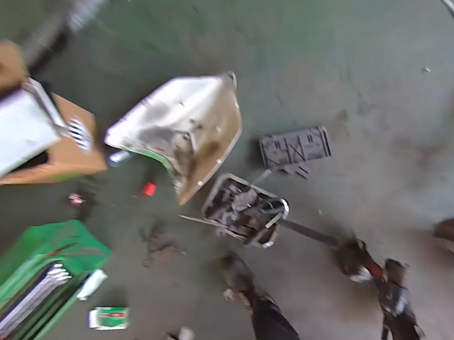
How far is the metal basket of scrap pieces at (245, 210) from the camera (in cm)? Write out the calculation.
Edge pixels: (207, 196), (277, 230)
Actual span: about 30.6 cm
Apparent span = sqrt((277 - 207)^2 + (230 - 196)^2) = 78 px
Focal length: about 230 px
Depth = focal length * actual span / apparent span = 230 * 30.6 / 78 = 90.2 cm
